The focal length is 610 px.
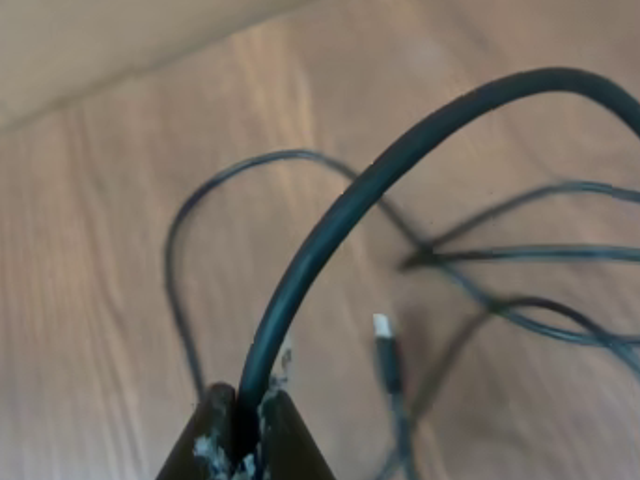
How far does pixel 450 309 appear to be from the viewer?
35.3 centimetres

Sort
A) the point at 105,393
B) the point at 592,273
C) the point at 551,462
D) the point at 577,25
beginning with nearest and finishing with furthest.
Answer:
the point at 551,462 < the point at 592,273 < the point at 105,393 < the point at 577,25

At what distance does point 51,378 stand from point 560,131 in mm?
355

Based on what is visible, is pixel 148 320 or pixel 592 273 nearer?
pixel 592 273

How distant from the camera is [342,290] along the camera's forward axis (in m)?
0.37

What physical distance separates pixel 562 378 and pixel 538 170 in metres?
0.12

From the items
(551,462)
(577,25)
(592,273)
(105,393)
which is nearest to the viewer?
(551,462)

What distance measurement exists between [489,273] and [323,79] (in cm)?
17.5

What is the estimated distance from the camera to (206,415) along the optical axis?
81mm

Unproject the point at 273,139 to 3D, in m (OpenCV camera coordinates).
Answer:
(-0.033, -0.070, 0.414)

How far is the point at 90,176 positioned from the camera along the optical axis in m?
0.43

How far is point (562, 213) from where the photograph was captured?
360 mm

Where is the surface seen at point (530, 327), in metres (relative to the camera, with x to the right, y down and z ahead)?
(0.112, 0.046, 0.341)

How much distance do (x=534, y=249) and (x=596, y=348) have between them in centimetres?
6.0

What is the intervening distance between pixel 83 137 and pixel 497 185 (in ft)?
0.99

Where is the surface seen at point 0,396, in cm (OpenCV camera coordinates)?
(-21.1, 10.4, 38.6)

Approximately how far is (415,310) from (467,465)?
0.274 feet

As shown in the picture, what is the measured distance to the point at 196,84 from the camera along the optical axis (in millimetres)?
444

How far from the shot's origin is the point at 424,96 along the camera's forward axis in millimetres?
404

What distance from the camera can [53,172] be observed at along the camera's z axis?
44.3 cm

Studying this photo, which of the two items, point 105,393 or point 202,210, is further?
point 202,210

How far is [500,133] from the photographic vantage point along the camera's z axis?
1.261ft

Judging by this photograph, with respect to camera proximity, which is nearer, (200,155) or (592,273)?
(592,273)
